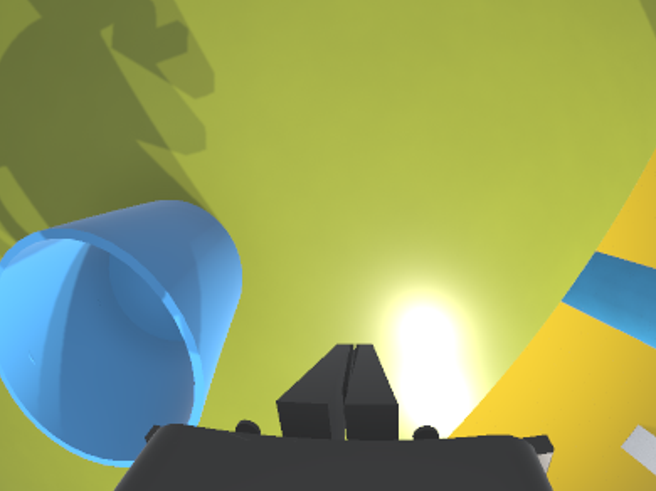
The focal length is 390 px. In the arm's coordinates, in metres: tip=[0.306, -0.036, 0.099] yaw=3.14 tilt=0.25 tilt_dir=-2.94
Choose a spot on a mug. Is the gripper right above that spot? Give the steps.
Mug: pixel (111, 327)
Spot straight below the gripper: (324, 272)
Gap right in the image ≈ -0.122 m
Gap up in the image ≈ -0.017 m
Image right, in the arm's axes = (cos(yaw), sin(yaw)) = (cos(3.14), sin(3.14)) = (-1.000, 0.002)
Image up, in the arm's axes = (-sin(yaw), cos(yaw)) = (-0.002, -1.000)
Move = gap right * image right + gap up * image up = -0.122 * (-1.000, 0.002) + (-0.017) * (-0.002, -1.000) = (0.122, 0.017) m
Goal = tip + move = (0.306, -0.036) + (0.122, 0.017) = (0.428, -0.019) m
Distance to move = sqrt(0.122^2 + 0.017^2) = 0.123 m
Lined up (within 0.02 m)? 0.123 >= 0.02, so no
